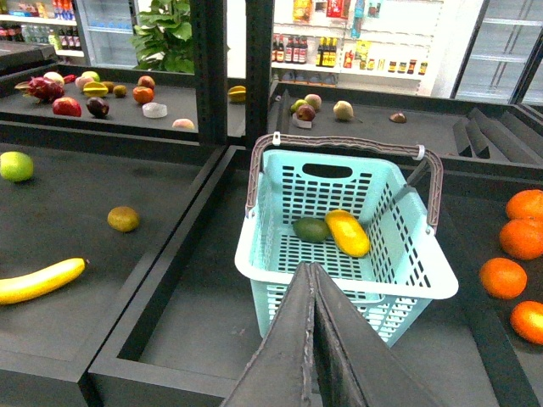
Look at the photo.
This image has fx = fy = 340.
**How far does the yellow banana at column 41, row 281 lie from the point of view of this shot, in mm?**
599 mm

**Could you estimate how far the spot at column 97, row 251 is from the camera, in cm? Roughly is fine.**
71 cm

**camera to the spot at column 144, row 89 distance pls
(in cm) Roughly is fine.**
148 cm

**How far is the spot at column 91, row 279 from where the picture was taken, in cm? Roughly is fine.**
64 cm

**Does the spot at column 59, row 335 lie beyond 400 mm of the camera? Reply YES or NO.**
YES

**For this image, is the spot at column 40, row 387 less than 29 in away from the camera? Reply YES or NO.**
YES

